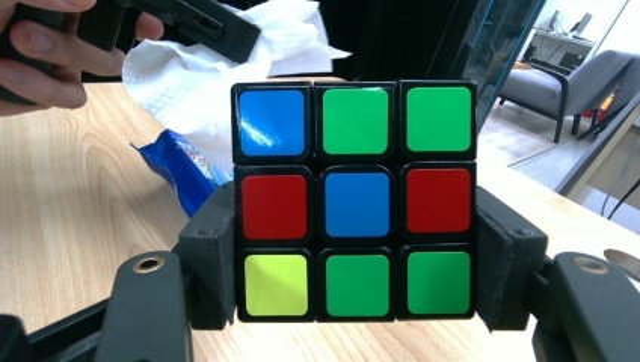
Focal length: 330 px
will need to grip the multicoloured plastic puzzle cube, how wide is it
About 0.058m.
